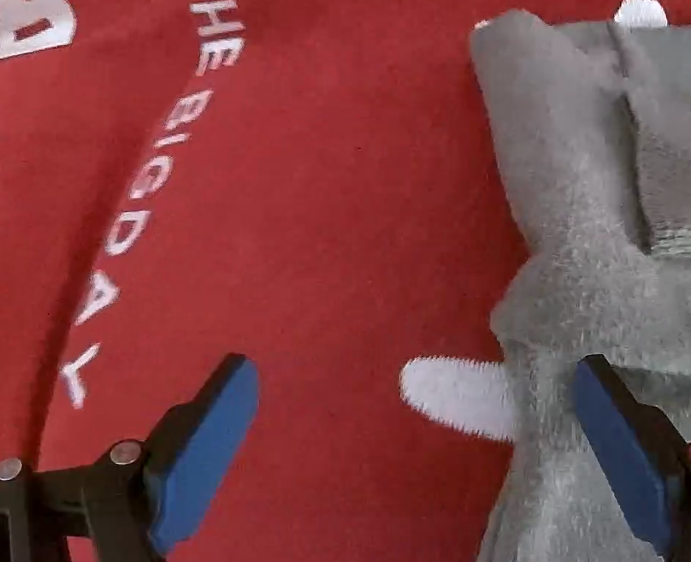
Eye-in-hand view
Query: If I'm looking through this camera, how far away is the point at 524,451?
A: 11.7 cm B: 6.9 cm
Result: A
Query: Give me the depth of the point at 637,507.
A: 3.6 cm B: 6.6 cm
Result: B
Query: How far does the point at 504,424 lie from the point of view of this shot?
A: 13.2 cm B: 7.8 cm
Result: A
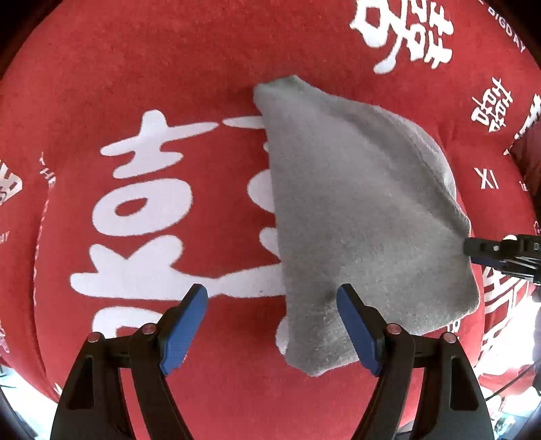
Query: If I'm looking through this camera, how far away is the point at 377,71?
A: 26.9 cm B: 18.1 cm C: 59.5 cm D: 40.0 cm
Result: B
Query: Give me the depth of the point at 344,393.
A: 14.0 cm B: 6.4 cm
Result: A
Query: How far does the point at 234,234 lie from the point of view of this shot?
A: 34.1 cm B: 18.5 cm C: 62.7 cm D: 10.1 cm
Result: B
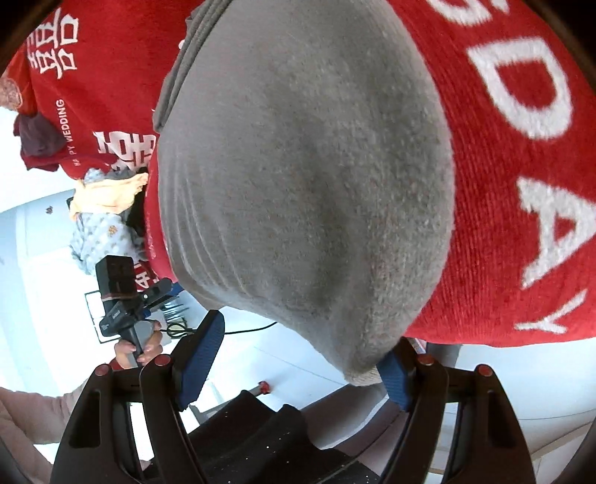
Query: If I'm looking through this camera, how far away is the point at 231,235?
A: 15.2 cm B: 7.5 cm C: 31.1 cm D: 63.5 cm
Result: A
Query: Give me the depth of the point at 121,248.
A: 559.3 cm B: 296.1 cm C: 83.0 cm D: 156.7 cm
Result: C
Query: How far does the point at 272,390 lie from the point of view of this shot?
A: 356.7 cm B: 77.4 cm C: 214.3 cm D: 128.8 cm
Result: D
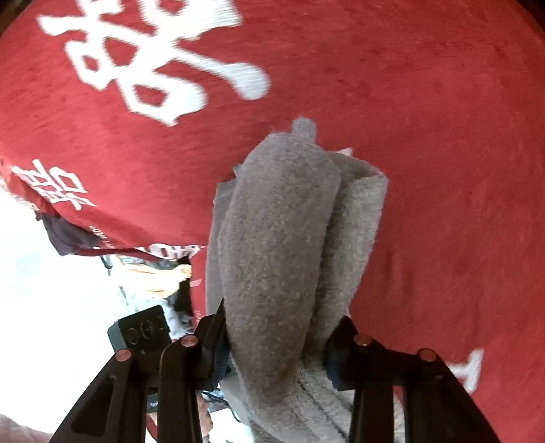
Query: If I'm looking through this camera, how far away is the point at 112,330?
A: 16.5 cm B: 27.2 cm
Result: A
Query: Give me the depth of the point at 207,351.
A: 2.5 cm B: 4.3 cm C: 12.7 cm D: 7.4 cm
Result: D
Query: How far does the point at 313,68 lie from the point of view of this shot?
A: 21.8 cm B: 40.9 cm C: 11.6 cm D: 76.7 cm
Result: C
